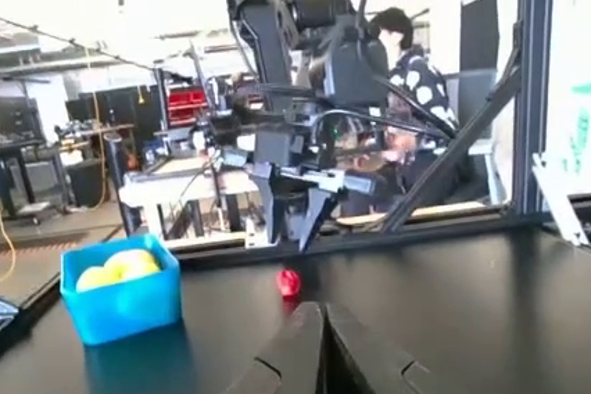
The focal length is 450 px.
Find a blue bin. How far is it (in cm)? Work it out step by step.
Pixel: (117, 311)
Opposite edges: (65, 302), (179, 272)
Span in pixels = √((179 − 65)² + (302 − 272)²) = 118 px
Physical span ≈ 11.6 cm
Distance from the camera = focal length × physical span ÷ span in pixels = 450 × 11.6 ÷ 118 = 44.2 cm
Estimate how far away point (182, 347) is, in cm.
44.4
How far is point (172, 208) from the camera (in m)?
1.73
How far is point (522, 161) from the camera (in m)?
0.65
